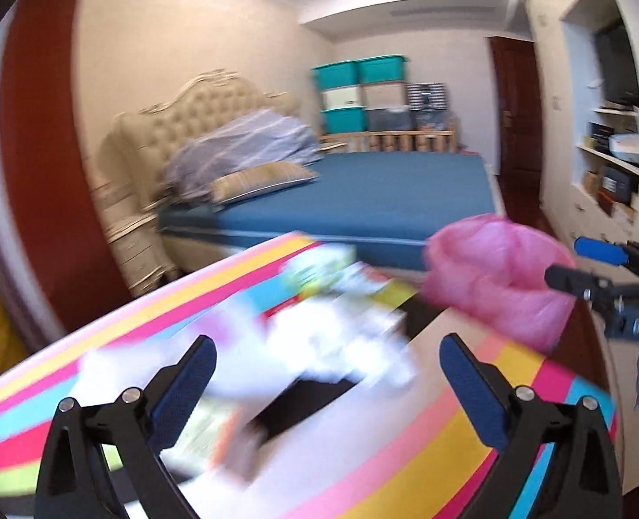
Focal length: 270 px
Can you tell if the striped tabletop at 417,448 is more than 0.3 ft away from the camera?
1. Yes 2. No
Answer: 1. Yes
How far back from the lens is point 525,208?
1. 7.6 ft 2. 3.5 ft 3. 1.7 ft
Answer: 1. 7.6 ft
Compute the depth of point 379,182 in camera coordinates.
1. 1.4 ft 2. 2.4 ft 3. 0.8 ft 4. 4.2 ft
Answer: 4. 4.2 ft
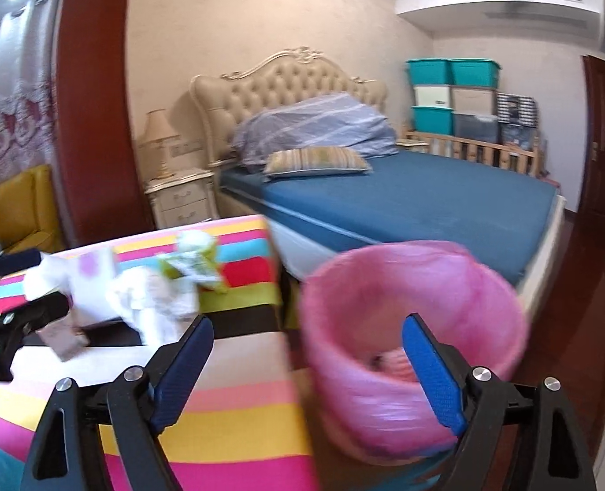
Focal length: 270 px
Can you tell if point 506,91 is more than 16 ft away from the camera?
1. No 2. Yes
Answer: 1. No
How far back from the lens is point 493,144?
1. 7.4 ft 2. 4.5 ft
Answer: 1. 7.4 ft
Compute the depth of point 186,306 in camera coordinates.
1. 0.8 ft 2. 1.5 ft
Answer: 1. 0.8 ft
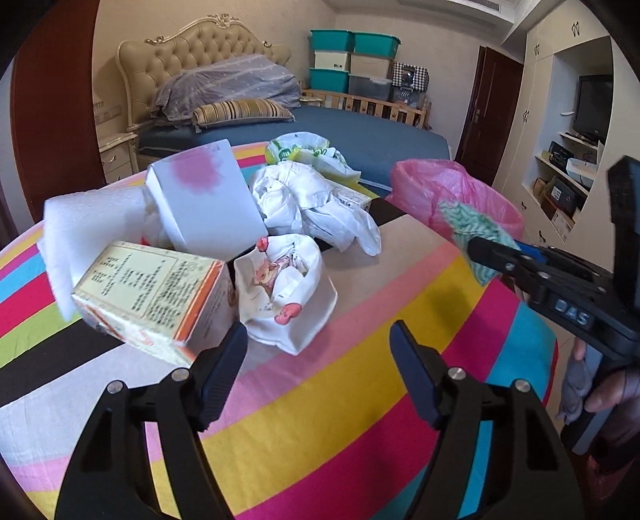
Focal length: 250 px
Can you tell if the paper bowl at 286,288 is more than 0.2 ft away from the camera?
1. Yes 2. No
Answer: 1. Yes
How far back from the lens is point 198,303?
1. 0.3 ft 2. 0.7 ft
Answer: 1. 0.3 ft
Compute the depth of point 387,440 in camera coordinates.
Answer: 0.4 ft
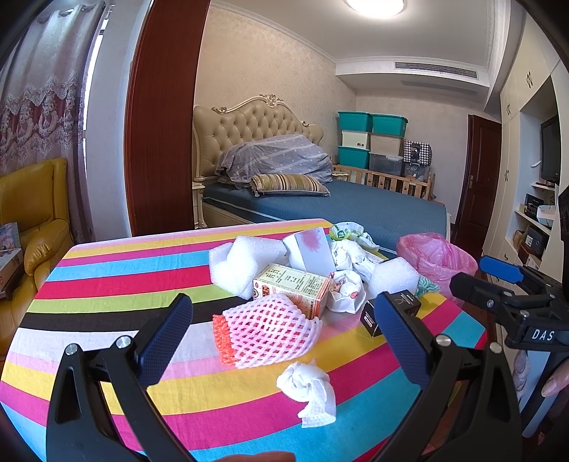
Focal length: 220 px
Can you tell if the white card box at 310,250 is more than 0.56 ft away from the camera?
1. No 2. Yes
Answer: 2. Yes
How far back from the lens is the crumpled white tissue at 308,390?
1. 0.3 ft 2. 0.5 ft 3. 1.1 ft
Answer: 2. 0.5 ft
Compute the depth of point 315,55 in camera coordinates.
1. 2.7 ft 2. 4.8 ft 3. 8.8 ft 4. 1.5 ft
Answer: 3. 8.8 ft
